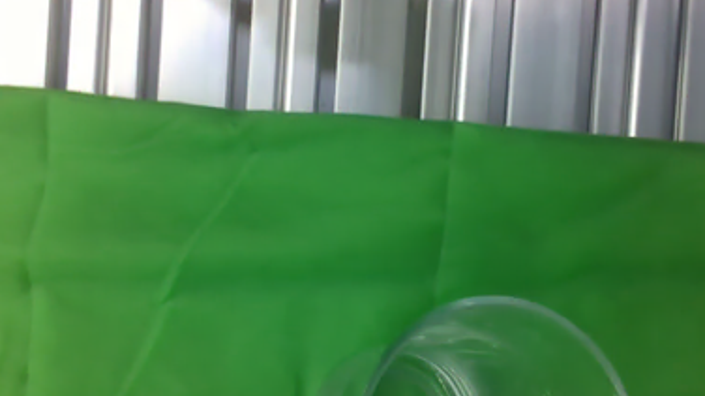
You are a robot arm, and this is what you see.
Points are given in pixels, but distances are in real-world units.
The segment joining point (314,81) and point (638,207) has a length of 15.6 cm.
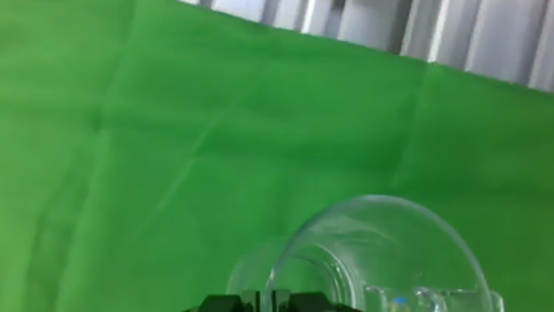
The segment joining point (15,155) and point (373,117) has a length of 21.1 cm.
